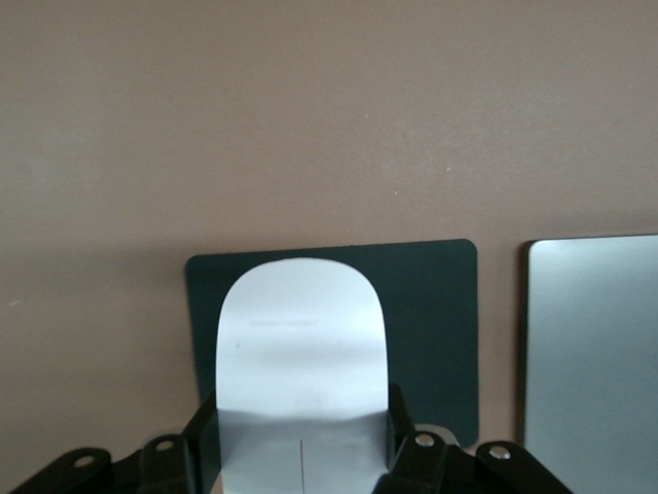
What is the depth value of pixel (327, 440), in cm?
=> 13.5 centimetres.
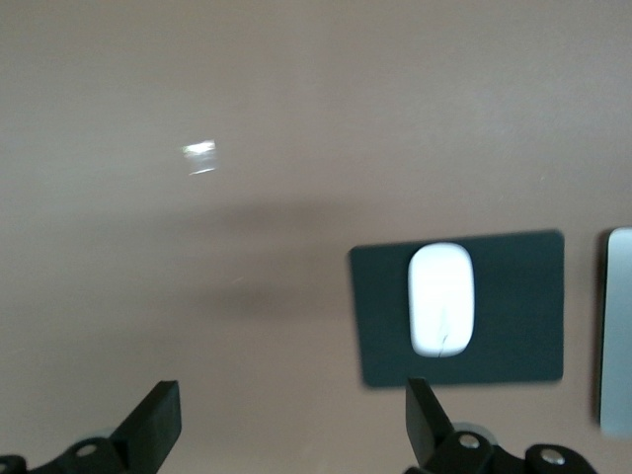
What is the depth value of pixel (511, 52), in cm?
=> 32.8 centimetres.
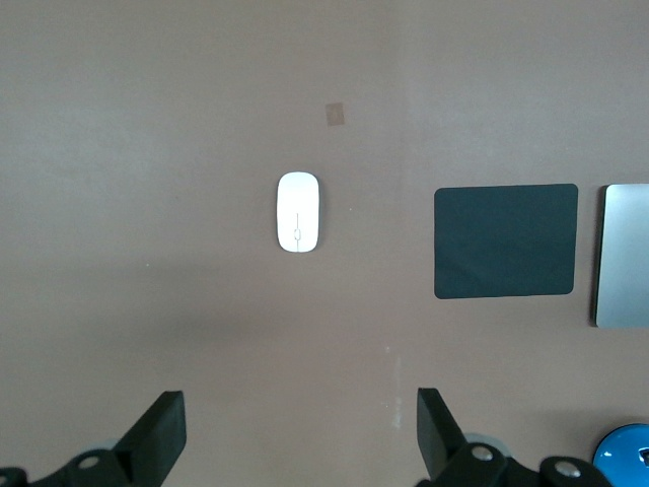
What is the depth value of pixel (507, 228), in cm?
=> 56.1 centimetres.
